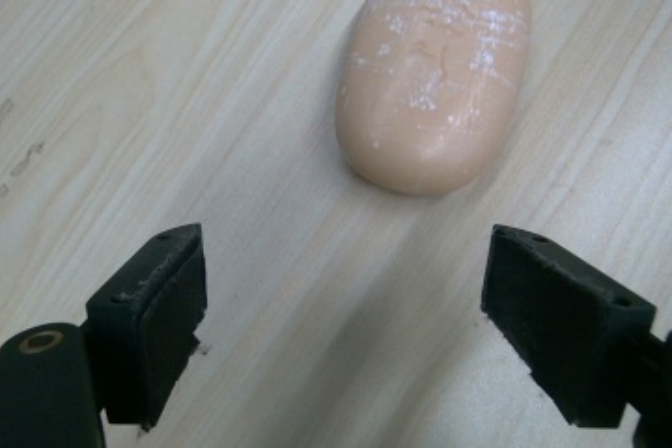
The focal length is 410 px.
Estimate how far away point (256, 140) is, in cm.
15.7
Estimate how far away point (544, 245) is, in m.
0.083
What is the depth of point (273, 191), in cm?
15.2
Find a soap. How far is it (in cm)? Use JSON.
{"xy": [434, 88], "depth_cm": 12.3}
